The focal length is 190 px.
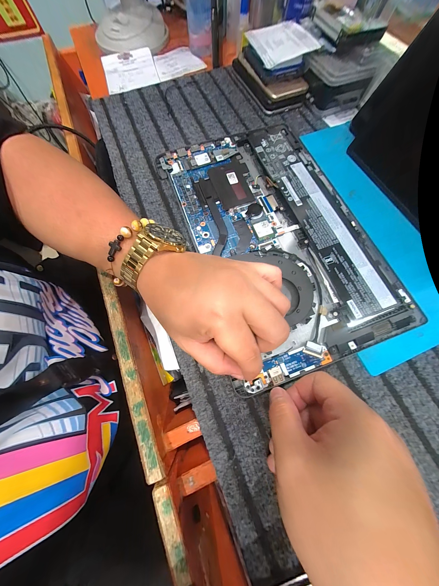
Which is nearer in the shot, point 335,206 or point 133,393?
point 133,393

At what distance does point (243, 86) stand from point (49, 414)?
56.0cm

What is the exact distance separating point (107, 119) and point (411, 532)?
1.832ft

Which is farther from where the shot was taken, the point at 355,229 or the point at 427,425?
the point at 355,229

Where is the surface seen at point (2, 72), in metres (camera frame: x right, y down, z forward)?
(-0.854, -0.866, 0.737)

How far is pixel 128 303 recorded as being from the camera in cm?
26.0

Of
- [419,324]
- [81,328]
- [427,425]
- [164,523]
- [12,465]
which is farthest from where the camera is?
[81,328]

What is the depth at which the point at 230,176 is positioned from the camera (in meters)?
0.271

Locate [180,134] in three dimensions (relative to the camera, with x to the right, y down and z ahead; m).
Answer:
(-0.066, -0.268, 0.317)

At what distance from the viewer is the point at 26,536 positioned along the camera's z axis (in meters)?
0.135

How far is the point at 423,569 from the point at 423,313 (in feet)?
0.728

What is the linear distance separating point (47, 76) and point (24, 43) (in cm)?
8.8

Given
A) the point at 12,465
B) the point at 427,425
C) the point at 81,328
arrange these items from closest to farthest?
the point at 12,465 < the point at 427,425 < the point at 81,328

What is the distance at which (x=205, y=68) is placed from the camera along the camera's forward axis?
375 millimetres

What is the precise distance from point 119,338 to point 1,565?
15.8 cm

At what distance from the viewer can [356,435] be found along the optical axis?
0.113 meters

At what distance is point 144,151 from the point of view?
305 millimetres

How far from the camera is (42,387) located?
0.194 m

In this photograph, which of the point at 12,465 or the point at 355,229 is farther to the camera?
the point at 355,229

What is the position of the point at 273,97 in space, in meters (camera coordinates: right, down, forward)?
(0.090, -0.325, 0.312)

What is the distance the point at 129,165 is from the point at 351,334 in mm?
390

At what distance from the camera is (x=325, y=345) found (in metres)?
0.201

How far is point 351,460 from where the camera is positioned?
0.103 metres
